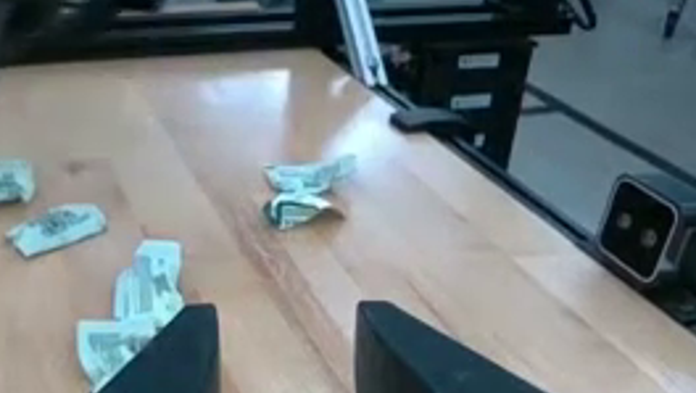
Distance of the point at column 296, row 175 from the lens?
53.8 cm
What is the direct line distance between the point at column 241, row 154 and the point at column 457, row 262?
17.4 cm
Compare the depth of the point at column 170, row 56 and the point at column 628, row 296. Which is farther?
the point at column 170, row 56
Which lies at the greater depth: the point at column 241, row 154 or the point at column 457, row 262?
the point at column 241, row 154
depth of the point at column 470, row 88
88.4 cm
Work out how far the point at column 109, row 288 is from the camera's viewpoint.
41.1 cm
